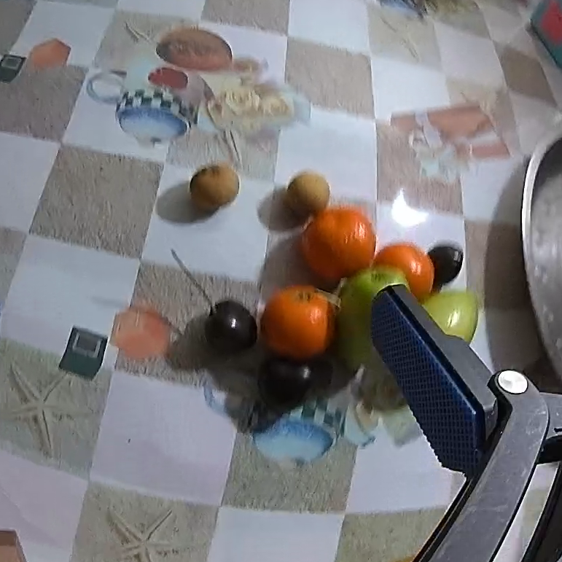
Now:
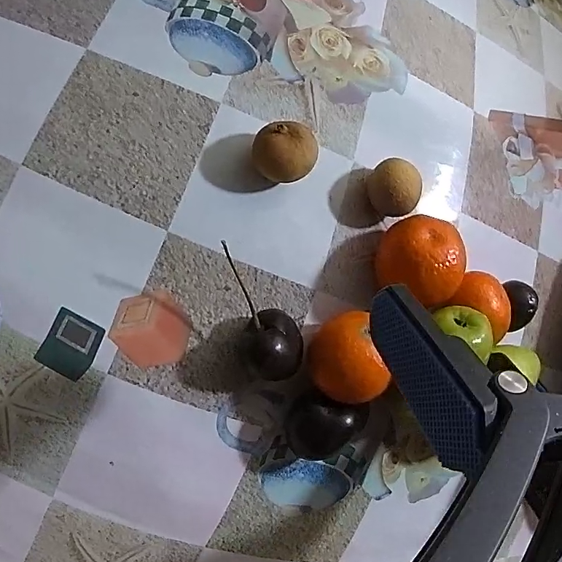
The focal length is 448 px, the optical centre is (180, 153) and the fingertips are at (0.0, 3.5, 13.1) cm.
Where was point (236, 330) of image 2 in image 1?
[203, 321]
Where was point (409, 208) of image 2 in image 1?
[320, 207]
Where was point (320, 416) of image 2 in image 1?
[280, 373]
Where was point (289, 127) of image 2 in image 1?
[211, 168]
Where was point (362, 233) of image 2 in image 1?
[291, 235]
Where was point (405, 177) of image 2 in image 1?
[312, 185]
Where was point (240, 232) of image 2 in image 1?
[194, 251]
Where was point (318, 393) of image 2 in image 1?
[275, 355]
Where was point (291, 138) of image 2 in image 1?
[213, 176]
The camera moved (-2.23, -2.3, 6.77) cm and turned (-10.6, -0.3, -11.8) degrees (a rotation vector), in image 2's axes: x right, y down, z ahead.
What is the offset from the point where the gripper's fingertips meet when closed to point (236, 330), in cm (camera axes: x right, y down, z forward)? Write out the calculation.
Match in image 1: (203, 321)
Lens distortion: noticeable, but triangulation still works here
Without the rotation = (203, 321) rotated by (10.6, 0.3, 11.8) degrees = (179, 233)
Disparity in y = 233 − 330 = -97 px
Pixels from centre = 233 − 153 = 80 px
Depth = (focal length × move down − pixels from centre × move ahead) ÷ disparity = (448 × (-2.3) − 80 × 6.77) ÷ (-97) = (-1030.4 − 541.6) ÷ (-97) = -1572 ÷ (-97) = 16.2 cm
Right of the camera ≈ 2.1 cm
Down from the camera ≈ 6.8 cm
From the fingertips = (right, down, depth) − fingertips = (2.1, 6.8, 16.2) − (0.0, 3.5, 13.1) = (2.1, 3.3, 3.1) cm
Between the fingers? no
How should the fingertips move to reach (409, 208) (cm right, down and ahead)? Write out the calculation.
Match in image 1: (320, 207)
Lens distortion: too large to triangulate
Depth ≈ 17.2 cm
Right of the camera ≈ 9.7 cm
Down from the camera ≈ 2.3 cm
From the fingertips = (right, down, depth) − fingertips = (9.7, 2.3, 17.2) − (0.0, 3.5, 13.1) = (9.7, -1.2, 4.1) cm
Between the fingers? no
